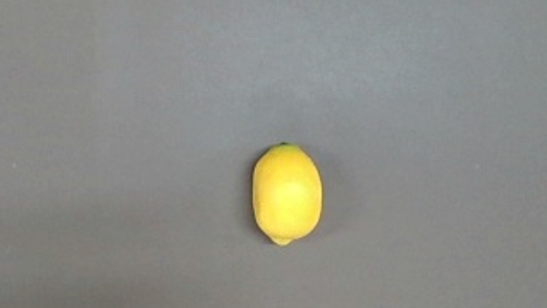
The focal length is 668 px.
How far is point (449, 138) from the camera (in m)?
0.631
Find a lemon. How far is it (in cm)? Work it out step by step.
Pixel: (284, 193)
Edges: (288, 143), (288, 243)
Size in the image = 243 - 143 = 100 px
True size: about 9.0 cm
Depth = focal length * true size / size in the image = 668 * 9.0 / 100 = 60.1 cm
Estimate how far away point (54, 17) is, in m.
0.617
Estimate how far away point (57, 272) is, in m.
0.641
